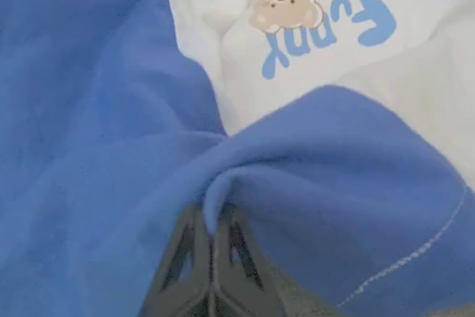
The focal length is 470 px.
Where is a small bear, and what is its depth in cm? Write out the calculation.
Pixel: (286, 6)
Endpoints: (253, 11), (315, 1)
Size in the image = √((315 − 253)² + (11 − 1)²) = 63 px
True size ≈ 2.5 cm
Distance = focal length × true size ÷ size in the image = 470 × 2.5 ÷ 63 = 18.7 cm
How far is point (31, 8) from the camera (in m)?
0.160
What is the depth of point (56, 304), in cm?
14.5
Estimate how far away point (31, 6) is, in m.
0.160
